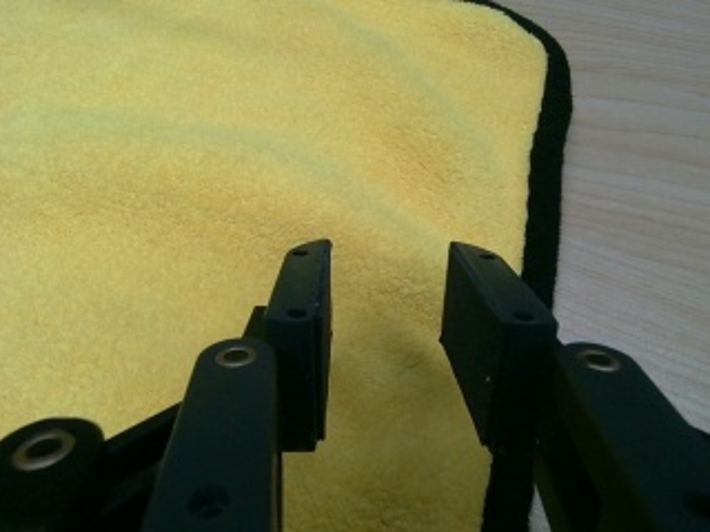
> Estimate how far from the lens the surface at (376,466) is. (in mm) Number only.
93
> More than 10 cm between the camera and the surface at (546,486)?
Nope
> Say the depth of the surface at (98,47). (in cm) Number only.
17.7
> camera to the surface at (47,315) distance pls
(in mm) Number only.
112
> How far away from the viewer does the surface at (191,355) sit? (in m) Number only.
0.107
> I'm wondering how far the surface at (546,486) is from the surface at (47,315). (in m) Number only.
0.111
